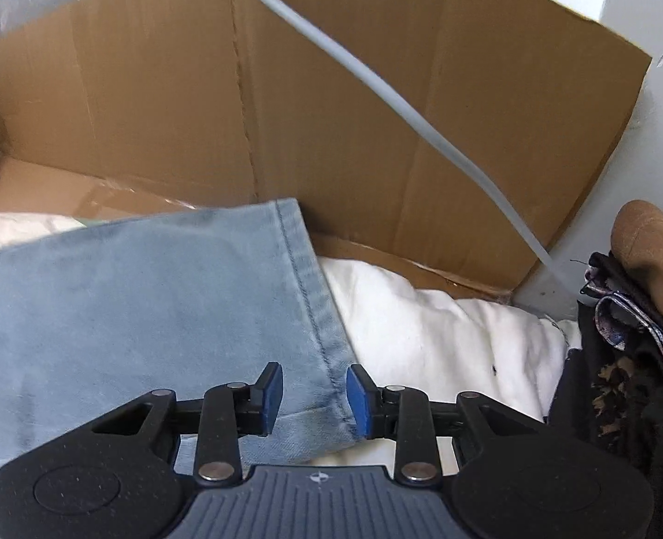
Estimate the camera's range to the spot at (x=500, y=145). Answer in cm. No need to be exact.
About 17 cm.
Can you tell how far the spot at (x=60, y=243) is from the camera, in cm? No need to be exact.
Depth: 24 cm.
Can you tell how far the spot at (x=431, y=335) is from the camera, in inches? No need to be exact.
8 in or so.
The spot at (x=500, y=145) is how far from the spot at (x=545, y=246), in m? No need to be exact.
About 0.08 m.
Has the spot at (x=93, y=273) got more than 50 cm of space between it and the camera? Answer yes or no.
No.
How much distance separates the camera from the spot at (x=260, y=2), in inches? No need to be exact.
That's 6 in.
